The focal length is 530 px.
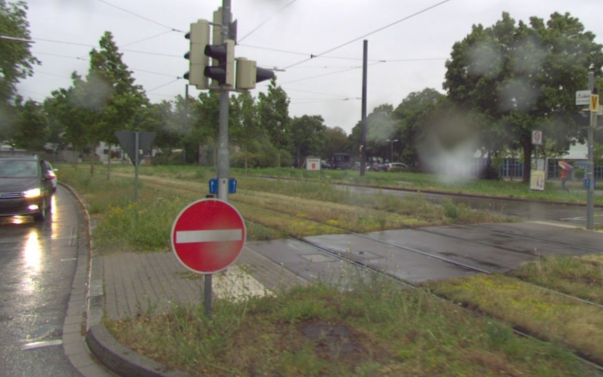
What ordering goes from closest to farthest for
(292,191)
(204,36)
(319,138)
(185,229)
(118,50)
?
1. (204,36)
2. (185,229)
3. (118,50)
4. (292,191)
5. (319,138)

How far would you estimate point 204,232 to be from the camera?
1006 centimetres

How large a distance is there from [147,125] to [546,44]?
61.2 m

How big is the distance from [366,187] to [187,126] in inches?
1864

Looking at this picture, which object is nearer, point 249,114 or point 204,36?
point 204,36

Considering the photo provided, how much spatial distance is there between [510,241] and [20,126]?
52910 millimetres

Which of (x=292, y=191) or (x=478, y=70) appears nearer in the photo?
(x=292, y=191)

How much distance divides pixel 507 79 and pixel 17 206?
30167mm

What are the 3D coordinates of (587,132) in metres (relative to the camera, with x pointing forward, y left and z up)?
(33.42, -19.30, 3.63)

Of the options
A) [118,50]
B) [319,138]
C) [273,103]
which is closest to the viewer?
[118,50]

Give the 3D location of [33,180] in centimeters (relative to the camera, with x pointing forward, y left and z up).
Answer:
(1404, 663, 23)

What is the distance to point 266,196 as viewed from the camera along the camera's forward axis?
24647 mm

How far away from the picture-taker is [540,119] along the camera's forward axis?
35.9 m

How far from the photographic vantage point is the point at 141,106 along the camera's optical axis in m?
23.6

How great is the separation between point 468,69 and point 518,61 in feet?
12.0

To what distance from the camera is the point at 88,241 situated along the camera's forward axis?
396 inches

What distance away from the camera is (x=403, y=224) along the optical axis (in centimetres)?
1294

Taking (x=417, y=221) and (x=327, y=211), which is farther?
(x=327, y=211)

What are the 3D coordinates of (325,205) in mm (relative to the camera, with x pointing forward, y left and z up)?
(18909, -881, -604)

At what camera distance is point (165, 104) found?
81.4 meters

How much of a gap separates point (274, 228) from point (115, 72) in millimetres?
14794

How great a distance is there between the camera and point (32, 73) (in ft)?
136

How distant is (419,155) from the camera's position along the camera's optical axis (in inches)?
2519
